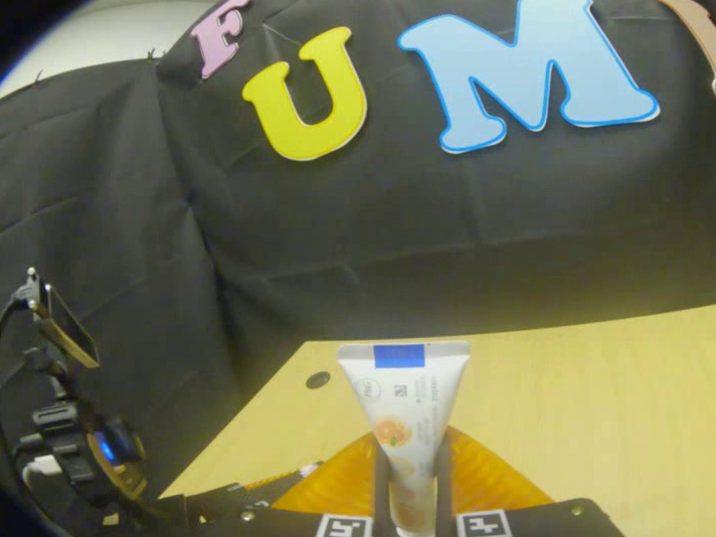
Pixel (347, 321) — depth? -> 795 millimeters
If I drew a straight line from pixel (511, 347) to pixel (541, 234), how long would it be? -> 227 millimeters
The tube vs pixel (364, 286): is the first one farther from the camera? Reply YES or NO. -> NO
